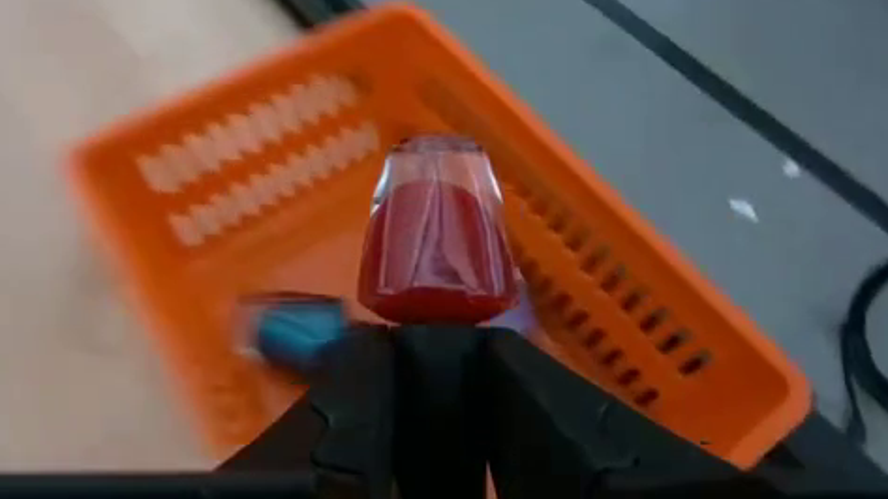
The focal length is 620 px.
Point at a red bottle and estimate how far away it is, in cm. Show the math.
Location: (438, 271)
Endpoints: (368, 229), (500, 229)
Apparent span = 500 − 368 = 132 px
Physical span ≈ 2.1 cm
Distance from the camera = focal length × physical span ÷ apparent span = 620 × 2.1 ÷ 132 = 9.9 cm
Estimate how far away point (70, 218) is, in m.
0.209
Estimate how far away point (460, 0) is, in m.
1.431
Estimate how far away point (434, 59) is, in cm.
17.5
